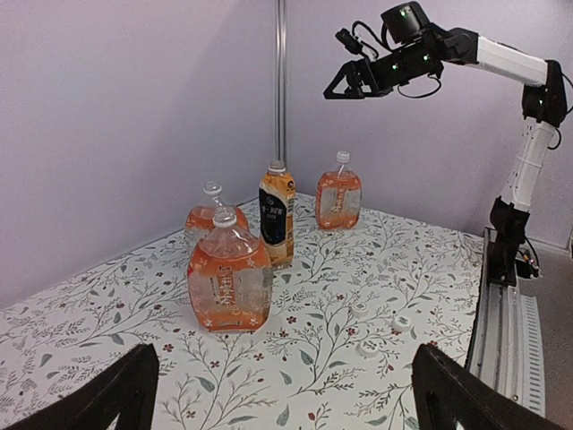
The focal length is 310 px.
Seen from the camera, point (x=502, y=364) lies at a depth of 332 millimetres.
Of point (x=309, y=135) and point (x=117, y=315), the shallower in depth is point (x=117, y=315).
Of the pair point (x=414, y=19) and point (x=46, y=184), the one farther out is point (x=46, y=184).
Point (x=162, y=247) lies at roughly 686 millimetres from the camera.
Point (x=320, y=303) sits 506 millimetres from the camera.
